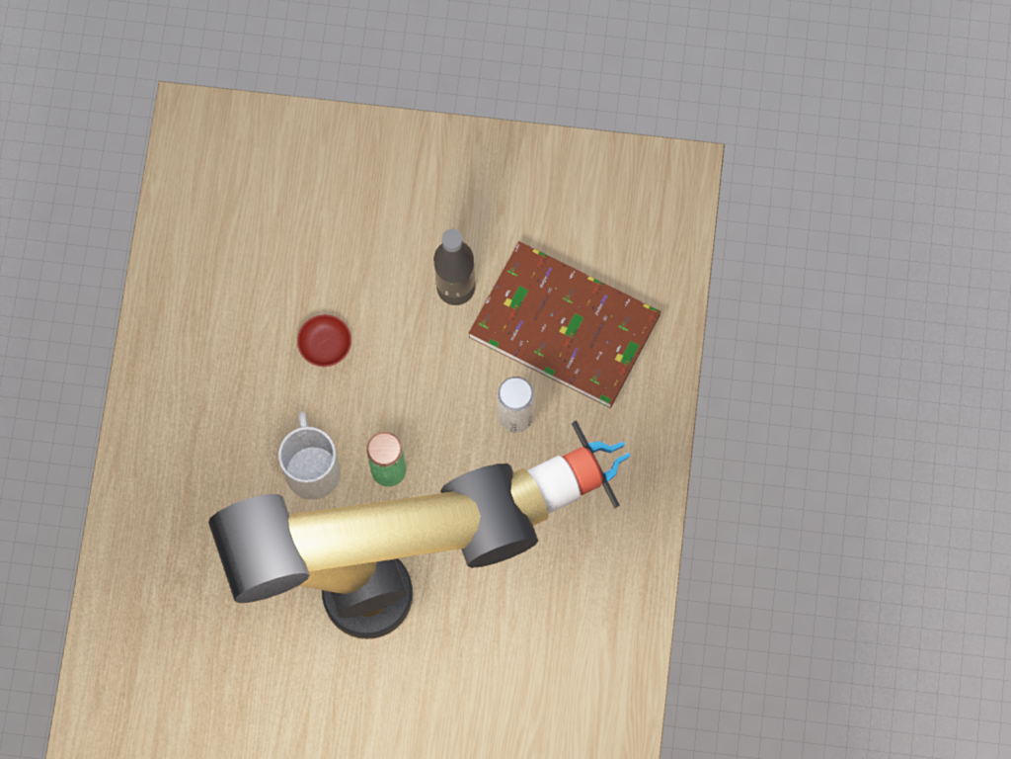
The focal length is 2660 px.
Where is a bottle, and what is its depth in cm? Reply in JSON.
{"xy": [454, 269], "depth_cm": 393.2}
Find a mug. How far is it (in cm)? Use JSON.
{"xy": [309, 462], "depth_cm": 401.2}
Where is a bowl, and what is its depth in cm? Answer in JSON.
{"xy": [324, 340], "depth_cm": 406.4}
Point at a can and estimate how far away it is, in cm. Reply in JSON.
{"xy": [386, 459], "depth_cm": 387.8}
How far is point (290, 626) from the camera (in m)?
3.95
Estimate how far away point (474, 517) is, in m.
3.55
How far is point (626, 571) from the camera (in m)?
3.97
